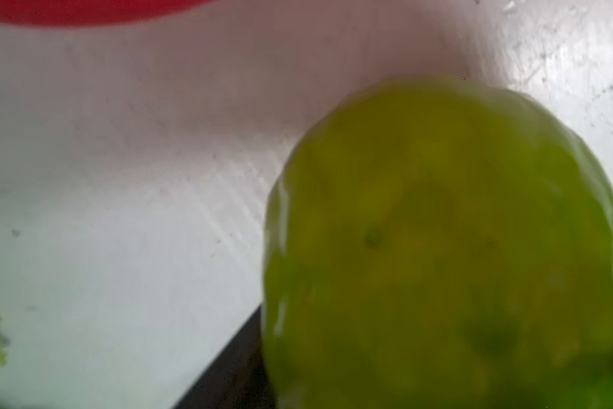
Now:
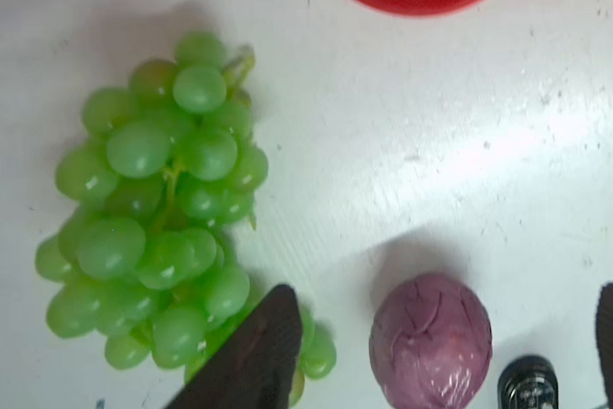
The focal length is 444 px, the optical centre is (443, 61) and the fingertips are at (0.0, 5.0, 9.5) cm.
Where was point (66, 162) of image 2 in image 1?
out of view
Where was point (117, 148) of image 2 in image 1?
out of view
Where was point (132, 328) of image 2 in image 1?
out of view
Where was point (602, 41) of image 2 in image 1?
[611, 0]
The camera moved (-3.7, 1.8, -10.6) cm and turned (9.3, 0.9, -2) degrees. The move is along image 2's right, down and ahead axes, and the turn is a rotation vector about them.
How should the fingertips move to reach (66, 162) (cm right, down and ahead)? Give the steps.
In image 1: out of view, so can't triangulate
Estimated depth ~ 14.7 cm
Right of the camera = (x - centre x) * depth / focal length = (66 - 443) * 14.7 / 444 = -12.5 cm
Down from the camera = (y - centre y) * depth / focal length = (162 - 61) * 14.7 / 444 = 3.3 cm
From the fingertips = (right, down, depth) - fingertips = (-12.5, 3.3, 14.7) - (0.0, 5.0, 9.5) = (-12.5, -1.7, 5.2) cm
If I closed now, would that point be between the fingertips? no
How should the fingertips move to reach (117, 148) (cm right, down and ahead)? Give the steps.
In image 1: out of view, so can't triangulate
Estimated depth ~ 14.6 cm
Right of the camera ~ -10.8 cm
Down from the camera ~ 2.7 cm
From the fingertips = (right, down, depth) - fingertips = (-10.8, 2.7, 14.6) - (0.0, 5.0, 9.5) = (-10.8, -2.3, 5.1) cm
If I closed now, would that point be between the fingertips? no
